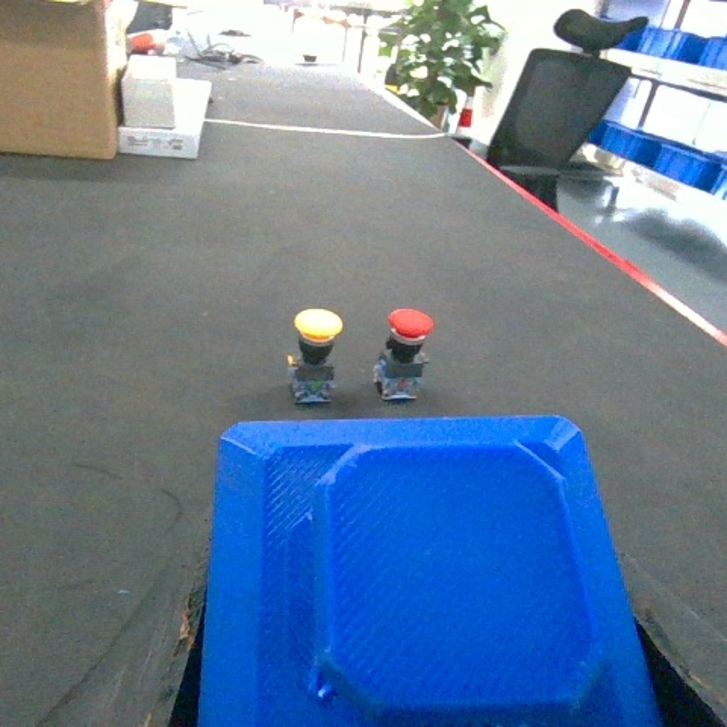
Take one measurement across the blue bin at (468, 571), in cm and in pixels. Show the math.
Actual span ≈ 4.6 cm
Opposite edges: (209, 571), (618, 571)
Span in pixels = 618 − 209 = 409 px
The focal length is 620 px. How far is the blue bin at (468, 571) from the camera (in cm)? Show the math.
Depth = focal length × actual span / span in pixels = 620 × 4.6 / 409 = 7.0 cm
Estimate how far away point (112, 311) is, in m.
0.639
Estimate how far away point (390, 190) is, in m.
1.089
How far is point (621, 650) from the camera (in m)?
0.066
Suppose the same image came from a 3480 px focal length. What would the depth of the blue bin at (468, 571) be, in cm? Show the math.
Depth = focal length × actual span / span in pixels = 3480 × 4.6 / 409 = 39.1 cm
